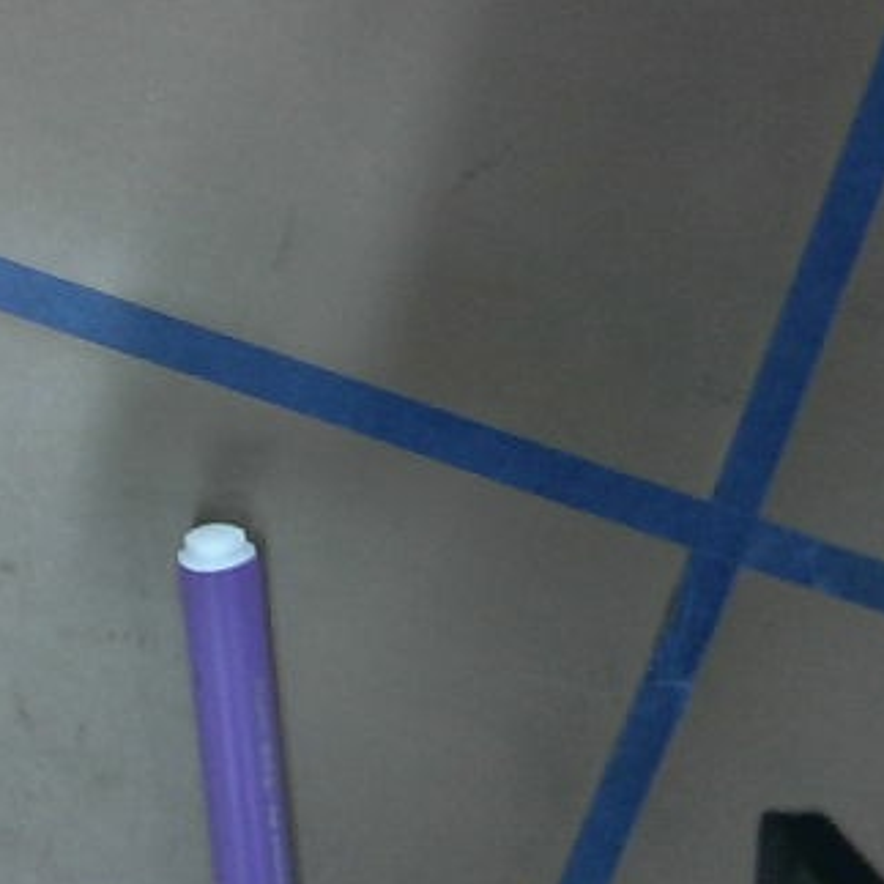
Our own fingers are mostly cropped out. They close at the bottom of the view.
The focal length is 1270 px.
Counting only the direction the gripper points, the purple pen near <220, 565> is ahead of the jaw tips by 8.3 centimetres.
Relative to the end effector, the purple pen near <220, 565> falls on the left.
